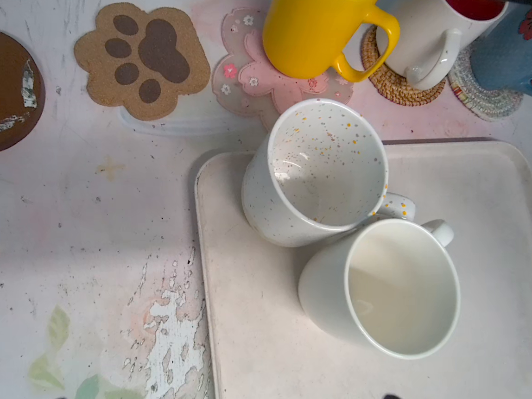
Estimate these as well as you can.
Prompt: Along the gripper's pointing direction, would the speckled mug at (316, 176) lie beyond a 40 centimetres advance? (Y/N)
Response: N

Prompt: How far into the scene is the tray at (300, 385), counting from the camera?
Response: about 27.1 centimetres

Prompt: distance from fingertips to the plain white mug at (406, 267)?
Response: about 19.3 centimetres

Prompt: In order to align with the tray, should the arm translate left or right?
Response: right

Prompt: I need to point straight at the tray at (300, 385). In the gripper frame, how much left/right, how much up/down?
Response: right 6.6 centimetres / down 15.3 centimetres

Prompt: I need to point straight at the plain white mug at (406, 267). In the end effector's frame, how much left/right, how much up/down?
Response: right 13.5 centimetres / down 4.6 centimetres

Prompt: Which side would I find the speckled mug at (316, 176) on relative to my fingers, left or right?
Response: right

